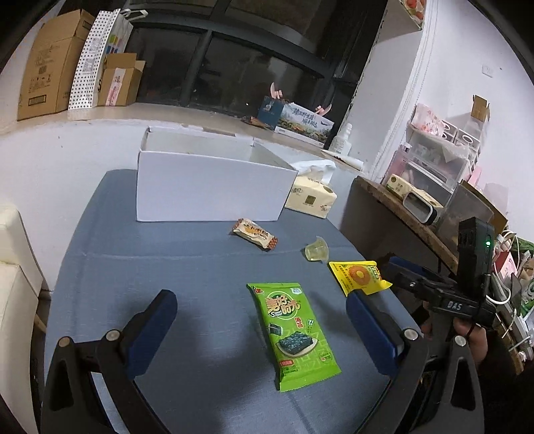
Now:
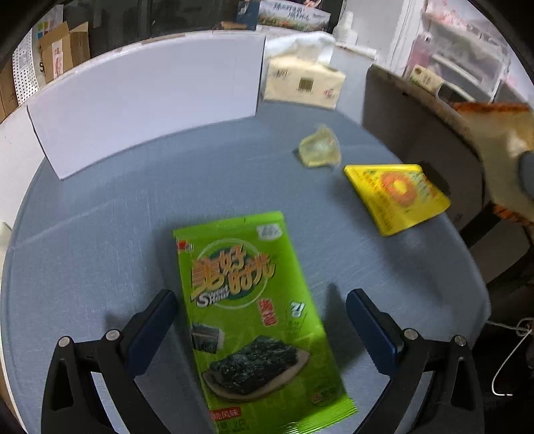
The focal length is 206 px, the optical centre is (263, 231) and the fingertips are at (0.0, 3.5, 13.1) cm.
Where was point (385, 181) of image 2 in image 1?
[351, 271]
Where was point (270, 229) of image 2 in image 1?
[296, 290]
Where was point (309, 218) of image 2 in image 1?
[311, 287]
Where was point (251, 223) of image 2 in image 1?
[287, 286]
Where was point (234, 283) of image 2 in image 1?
[284, 310]
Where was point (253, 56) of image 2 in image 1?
[285, 184]
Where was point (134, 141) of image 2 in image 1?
[197, 217]
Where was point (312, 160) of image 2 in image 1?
[312, 257]
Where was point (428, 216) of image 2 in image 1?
[375, 290]
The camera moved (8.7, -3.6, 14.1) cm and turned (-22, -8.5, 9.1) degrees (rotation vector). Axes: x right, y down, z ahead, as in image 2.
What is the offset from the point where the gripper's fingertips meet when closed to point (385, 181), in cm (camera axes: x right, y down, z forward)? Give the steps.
Match in image 1: (351, 271)
Lens distortion: too large to triangulate
Depth by eye ≈ 18.6 cm
Right of the camera ≈ 13.1 cm
Down from the camera ≈ -5.3 cm
From the fingertips = (right, down, depth) − fingertips = (13.1, -5.3, 18.6) − (0.0, 3.5, 13.1) = (13.1, -8.8, 5.5) cm
Is that point where the fingertips would close? no
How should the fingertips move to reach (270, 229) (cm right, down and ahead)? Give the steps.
Match in image 1: (296, 290)
Lens distortion: small
Corrected for the turn = (296, 290) rotated by (22, 8.5, -9.1) degrees = (330, 202)
Disparity in x = 330 − 270 = 60 px
Pixels from centre = 330 − 263 = 67 px
Depth = (focal length × move right − pixels from centre × move ahead) / disparity = (206 × 8.7 − 67 × 14.1) / 60 = (1792.2 − 944.7) / 60 = 847.5 / 60 = 14.1 cm
Right of the camera = (x − centre x) × depth / focal length = (270 − 263) × 14.1 / 206 = 0.5 cm
Down from the camera = (y − centre y) × depth / focal length = (229 − 231) × 14.1 / 206 = -0.1 cm
From the fingertips = (right, down, depth) − fingertips = (0.5, -0.1, 14.1) − (0.0, 3.5, 13.1) = (0.5, -3.6, 1.0) cm
Is that point where the fingertips would close? no
